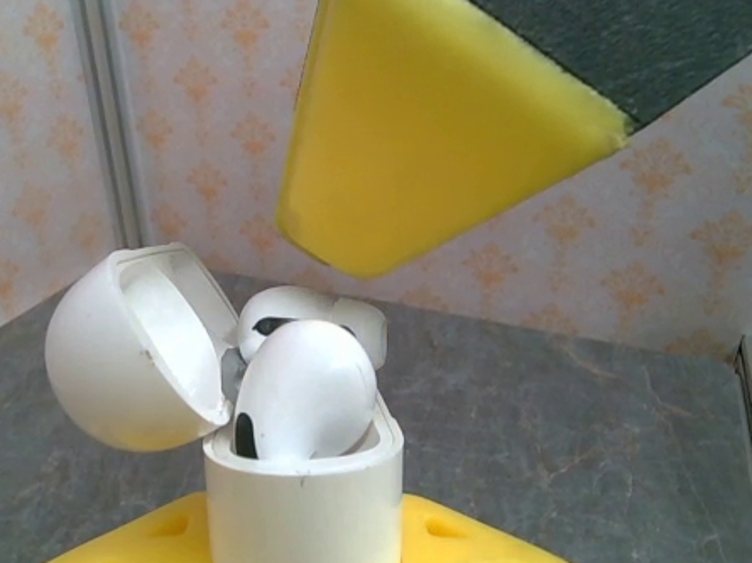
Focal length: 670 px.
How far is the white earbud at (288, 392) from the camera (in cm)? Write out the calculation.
Real span ≈ 1.5 cm
Endpoints: (239, 392), (376, 392)
Span in the image = 376 - 239 = 137 px
Distance from the camera = focal length * real span / span in the image = 670 * 1.5 / 137 = 7.3 cm
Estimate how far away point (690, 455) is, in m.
0.496
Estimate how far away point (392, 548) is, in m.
0.074
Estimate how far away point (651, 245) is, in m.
0.637
